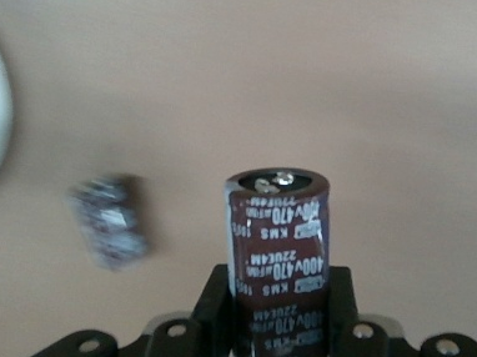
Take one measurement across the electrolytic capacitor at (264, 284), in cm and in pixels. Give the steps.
Physical span: about 2.8 cm
Edge pixels: (229, 284), (327, 284)
Apparent span = 327 - 229 = 98 px
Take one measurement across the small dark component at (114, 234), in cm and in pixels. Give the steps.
Physical span: about 5.2 cm
Edge pixels: (100, 179), (123, 267)
Apparent span = sqrt((123 - 100)^2 + (267 - 179)^2) = 91 px
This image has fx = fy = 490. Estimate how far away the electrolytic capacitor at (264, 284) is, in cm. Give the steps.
Depth = focal length * physical span / apparent span = 490 * 2.8 / 98 = 14.0 cm
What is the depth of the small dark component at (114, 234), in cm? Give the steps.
Depth = focal length * physical span / apparent span = 490 * 5.2 / 91 = 28.0 cm
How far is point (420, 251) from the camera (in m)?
0.314
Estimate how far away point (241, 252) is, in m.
0.132
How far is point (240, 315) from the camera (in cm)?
13.6
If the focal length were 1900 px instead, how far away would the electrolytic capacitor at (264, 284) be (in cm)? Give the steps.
Depth = focal length * physical span / apparent span = 1900 * 2.8 / 98 = 54.3 cm
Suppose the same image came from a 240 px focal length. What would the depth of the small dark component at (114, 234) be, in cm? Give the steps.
Depth = focal length * physical span / apparent span = 240 * 5.2 / 91 = 13.7 cm
